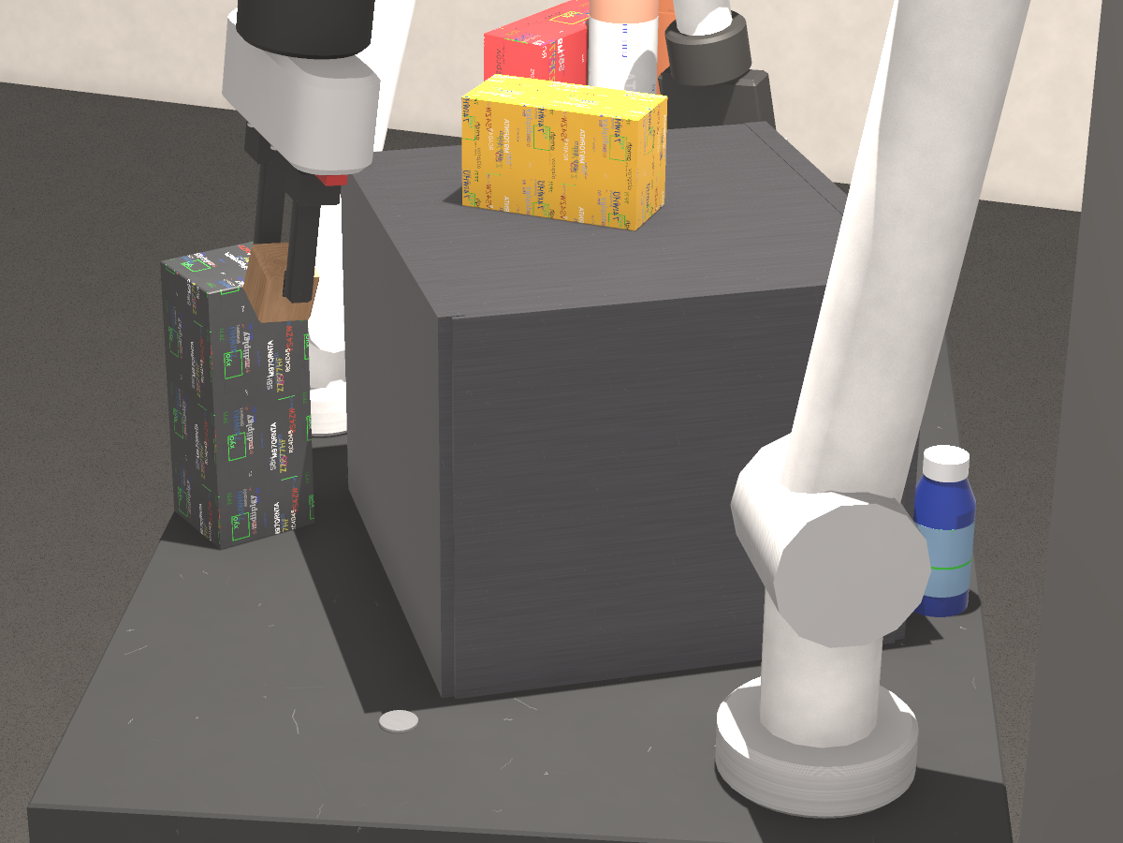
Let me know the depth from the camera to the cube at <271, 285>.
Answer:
1.35 meters
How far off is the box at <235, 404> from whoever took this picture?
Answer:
1.78 meters
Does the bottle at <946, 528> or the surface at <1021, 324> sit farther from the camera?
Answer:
the surface at <1021, 324>
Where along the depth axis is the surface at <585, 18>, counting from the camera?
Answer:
2.28 meters
